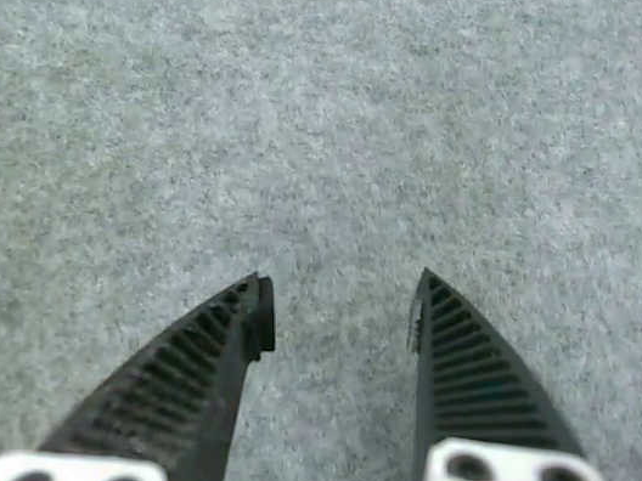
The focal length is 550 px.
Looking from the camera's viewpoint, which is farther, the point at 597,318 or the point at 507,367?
the point at 597,318

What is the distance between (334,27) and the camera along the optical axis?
24.2 cm

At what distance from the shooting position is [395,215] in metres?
0.22

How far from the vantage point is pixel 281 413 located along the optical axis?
18.9cm

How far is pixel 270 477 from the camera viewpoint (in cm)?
18.2

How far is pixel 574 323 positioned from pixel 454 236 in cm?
5.4

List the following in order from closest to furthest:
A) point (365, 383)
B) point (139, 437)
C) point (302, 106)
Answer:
1. point (139, 437)
2. point (365, 383)
3. point (302, 106)

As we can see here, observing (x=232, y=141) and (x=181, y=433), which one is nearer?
(x=181, y=433)

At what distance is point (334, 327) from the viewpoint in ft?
0.66

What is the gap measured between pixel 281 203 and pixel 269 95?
0.161 ft

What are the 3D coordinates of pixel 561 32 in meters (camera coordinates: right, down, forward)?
(0.112, -0.098, 0.258)

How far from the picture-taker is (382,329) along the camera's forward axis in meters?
0.20

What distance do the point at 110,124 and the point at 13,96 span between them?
40 millimetres

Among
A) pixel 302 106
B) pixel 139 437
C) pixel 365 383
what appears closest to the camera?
pixel 139 437

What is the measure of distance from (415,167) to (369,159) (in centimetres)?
1.9

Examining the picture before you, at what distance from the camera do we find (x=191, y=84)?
22.6cm

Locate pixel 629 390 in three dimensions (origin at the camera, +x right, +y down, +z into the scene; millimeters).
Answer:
(111, 54, 204)

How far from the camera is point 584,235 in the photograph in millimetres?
224

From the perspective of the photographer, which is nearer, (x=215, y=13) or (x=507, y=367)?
(x=507, y=367)

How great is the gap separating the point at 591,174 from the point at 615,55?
6.7cm

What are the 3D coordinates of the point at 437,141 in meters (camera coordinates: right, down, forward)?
(0.049, -0.042, 0.231)

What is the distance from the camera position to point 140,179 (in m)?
0.21

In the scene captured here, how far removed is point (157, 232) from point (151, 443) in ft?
0.43
